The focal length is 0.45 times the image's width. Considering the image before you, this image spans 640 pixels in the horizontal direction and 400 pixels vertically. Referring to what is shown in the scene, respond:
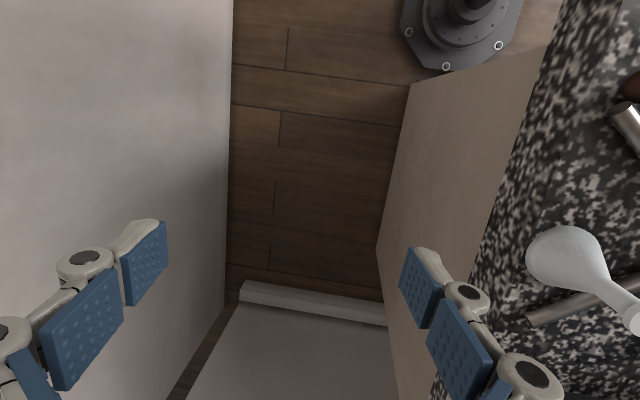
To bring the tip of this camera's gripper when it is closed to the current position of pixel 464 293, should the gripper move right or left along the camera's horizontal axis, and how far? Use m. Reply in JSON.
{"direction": "right", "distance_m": 0.066}

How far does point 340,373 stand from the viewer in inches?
41.78

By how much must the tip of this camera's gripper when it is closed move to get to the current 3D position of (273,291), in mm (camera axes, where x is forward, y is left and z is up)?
(1196, 193, -382)

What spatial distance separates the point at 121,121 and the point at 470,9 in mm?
929

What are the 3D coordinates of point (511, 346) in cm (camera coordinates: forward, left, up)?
(28.4, -18.1, -13.9)

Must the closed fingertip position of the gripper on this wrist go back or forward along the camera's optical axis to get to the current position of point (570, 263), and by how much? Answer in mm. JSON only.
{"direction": "forward", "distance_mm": 86}

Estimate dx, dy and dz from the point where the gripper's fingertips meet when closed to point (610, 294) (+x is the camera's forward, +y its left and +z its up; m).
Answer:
(0.058, -0.203, -0.037)

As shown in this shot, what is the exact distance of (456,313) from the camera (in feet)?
0.33

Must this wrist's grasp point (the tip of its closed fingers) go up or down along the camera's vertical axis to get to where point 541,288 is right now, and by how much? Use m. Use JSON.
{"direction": "down", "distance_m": 0.053}

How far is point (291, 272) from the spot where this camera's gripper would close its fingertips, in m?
1.26

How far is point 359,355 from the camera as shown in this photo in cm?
114.7

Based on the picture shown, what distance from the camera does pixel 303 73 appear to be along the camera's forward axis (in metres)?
1.09

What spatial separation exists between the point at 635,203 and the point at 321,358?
42.60 inches

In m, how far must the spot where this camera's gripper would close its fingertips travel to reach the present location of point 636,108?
0.25

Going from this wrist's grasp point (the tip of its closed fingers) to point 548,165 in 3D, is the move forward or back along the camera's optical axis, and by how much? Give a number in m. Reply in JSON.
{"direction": "forward", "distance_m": 0.103}

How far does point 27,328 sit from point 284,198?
3.861ft

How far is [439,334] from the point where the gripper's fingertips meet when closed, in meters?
0.07

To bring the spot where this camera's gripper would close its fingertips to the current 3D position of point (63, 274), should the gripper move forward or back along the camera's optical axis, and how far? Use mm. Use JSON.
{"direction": "back", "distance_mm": 47}

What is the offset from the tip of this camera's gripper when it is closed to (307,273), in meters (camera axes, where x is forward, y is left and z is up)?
(1.209, 0.042, -0.305)

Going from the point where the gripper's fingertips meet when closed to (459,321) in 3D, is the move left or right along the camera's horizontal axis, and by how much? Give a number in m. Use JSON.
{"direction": "right", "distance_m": 0.058}
